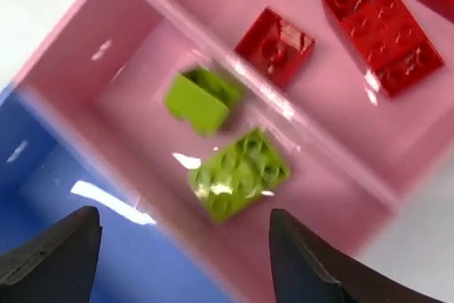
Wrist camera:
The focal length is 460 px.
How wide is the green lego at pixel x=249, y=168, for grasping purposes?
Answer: around 32 mm
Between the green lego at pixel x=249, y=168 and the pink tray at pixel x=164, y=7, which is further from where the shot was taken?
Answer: the green lego
